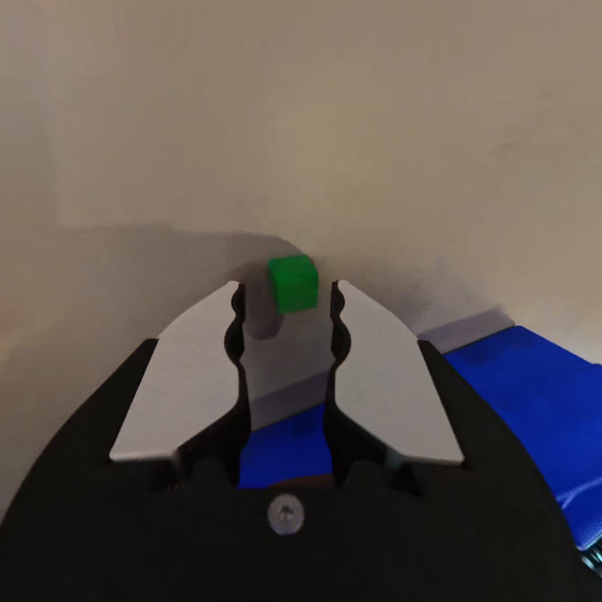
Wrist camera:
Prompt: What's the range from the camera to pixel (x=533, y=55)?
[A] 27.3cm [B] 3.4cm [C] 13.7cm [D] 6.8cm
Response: C

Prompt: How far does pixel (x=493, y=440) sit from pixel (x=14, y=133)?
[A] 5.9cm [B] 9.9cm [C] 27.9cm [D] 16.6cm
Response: D

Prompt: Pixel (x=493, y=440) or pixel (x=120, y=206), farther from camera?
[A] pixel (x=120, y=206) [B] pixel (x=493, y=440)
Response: A

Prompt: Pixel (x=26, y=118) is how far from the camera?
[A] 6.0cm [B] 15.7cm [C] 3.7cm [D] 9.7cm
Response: D

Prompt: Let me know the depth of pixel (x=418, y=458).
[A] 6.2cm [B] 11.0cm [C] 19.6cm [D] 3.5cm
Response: A

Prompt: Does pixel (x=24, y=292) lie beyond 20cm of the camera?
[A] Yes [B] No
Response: B

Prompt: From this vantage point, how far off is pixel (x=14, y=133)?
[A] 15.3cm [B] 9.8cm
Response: B

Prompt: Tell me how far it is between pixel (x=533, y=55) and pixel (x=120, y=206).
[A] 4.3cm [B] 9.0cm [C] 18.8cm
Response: C

